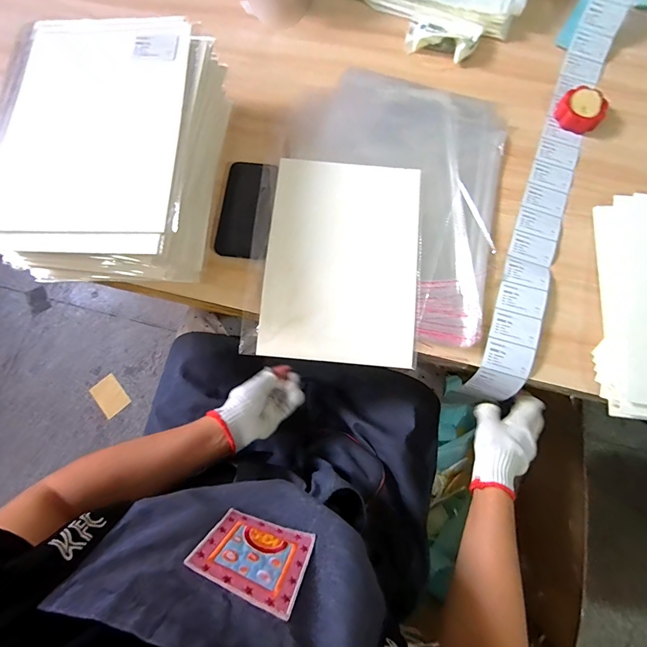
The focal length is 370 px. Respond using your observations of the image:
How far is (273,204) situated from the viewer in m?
0.524

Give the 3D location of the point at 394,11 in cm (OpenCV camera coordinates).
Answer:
(11.9, -52.3, 61.3)

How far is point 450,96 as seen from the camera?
559mm

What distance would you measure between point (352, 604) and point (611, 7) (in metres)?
0.863

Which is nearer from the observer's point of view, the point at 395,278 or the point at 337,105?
the point at 395,278

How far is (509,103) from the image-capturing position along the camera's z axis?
574mm

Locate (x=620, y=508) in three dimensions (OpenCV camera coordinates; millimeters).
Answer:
(948, 589, 1168)

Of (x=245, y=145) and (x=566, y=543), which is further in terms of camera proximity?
(x=566, y=543)

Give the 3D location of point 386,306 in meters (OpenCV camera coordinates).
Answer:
(0.084, -0.023, 0.493)

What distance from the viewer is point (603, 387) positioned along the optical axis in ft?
1.535

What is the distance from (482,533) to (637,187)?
0.524 meters

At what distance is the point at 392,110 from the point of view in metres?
0.548

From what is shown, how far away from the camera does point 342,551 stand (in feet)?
0.973

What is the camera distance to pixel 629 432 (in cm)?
116.5

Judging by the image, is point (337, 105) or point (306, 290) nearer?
point (306, 290)

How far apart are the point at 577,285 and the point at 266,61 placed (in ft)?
1.927

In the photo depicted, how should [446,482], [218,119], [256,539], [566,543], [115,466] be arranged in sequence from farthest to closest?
[446,482] → [566,543] → [218,119] → [115,466] → [256,539]

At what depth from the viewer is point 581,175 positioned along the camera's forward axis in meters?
0.540

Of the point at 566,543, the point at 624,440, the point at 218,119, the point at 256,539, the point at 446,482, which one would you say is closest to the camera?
the point at 256,539

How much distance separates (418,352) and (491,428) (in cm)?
13.6

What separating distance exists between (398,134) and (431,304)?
10.31 inches

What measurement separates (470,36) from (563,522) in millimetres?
924

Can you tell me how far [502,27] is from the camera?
586mm
